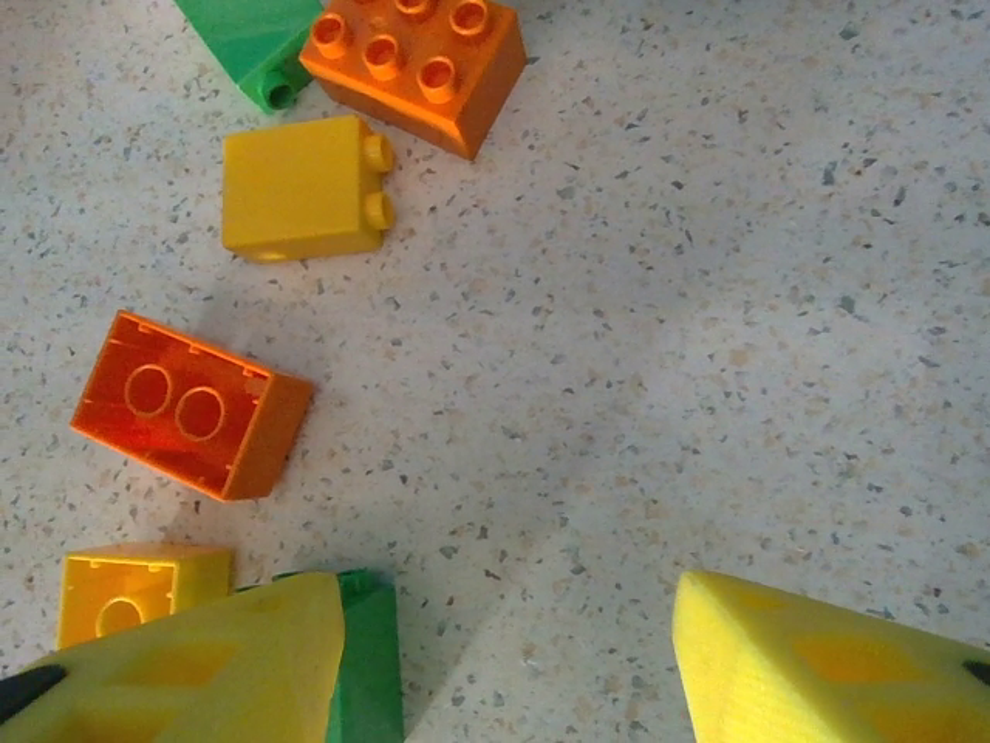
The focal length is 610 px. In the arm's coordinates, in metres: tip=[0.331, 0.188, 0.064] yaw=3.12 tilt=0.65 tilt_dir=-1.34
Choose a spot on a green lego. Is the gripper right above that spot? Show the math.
Green lego: at (365, 657)
Spot straight below the gripper: (547, 560)
Error right in the picture ~ -0.038 m
Error up in the picture ~ -0.020 m
Picture right, in the arm's axes = (cos(yaw), sin(yaw)) = (cos(3.12), sin(3.12)) = (-1.000, 0.022)
Picture up, in the arm's axes = (-sin(yaw), cos(yaw)) = (-0.022, -1.000)
Move = error right * picture right + error up * picture up = -0.038 * (-1.000, 0.022) + (-0.020) * (-0.022, -1.000) = (0.038, 0.019) m
Target = tip + move = (0.331, 0.188) + (0.038, 0.019) = (0.369, 0.207) m
Distance to move = sqrt(0.038**2 + 0.019**2) = 0.042 m
Lined up (within 0.02 m)? 0.042 >= 0.02, so no
